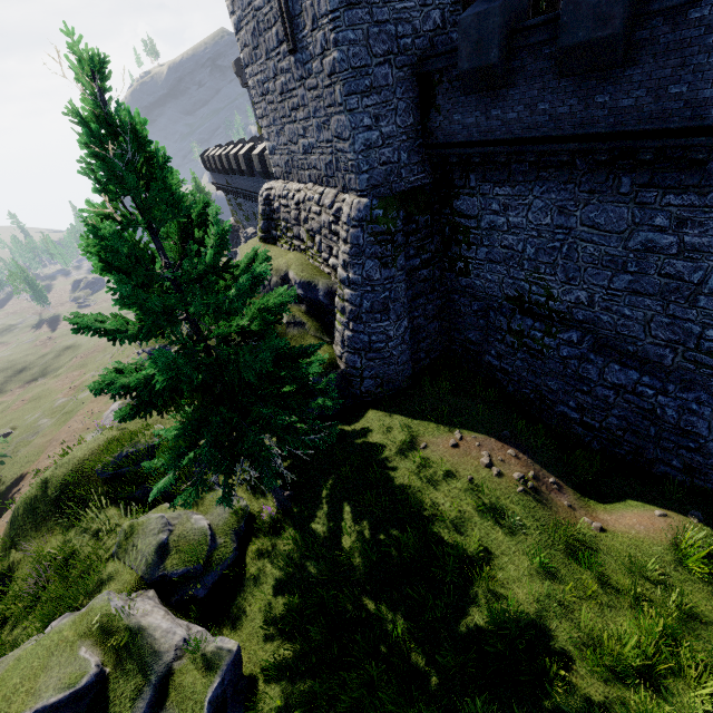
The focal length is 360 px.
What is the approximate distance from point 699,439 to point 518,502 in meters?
5.44

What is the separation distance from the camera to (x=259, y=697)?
816cm

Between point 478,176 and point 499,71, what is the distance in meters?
3.16

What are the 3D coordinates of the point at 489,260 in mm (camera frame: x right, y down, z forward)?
(5284, -3824, 14148)

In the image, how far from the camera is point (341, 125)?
12.6m

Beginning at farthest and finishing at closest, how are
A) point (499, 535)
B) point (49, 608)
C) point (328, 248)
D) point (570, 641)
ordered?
point (328, 248), point (49, 608), point (499, 535), point (570, 641)

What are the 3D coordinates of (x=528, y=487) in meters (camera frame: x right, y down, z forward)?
(5.14, 3.91, 10.65)

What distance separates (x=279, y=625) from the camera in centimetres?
918

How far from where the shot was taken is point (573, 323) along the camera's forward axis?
12.5 meters

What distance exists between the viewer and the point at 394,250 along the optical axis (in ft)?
44.9

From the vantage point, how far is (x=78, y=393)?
172 feet

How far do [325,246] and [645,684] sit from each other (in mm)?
15917

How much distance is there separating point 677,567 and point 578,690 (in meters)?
3.97

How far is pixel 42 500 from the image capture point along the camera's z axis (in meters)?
14.5

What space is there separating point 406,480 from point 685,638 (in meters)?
6.97

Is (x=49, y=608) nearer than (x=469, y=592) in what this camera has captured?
No

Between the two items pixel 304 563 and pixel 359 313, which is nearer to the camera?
pixel 304 563

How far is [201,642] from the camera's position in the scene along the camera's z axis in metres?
8.58

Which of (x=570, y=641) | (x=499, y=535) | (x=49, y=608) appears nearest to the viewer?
(x=570, y=641)

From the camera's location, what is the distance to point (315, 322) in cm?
1717

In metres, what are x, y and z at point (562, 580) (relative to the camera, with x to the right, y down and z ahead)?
(4.91, 5.36, 8.51)

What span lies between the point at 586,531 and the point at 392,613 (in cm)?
564

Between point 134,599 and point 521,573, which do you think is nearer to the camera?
point 521,573
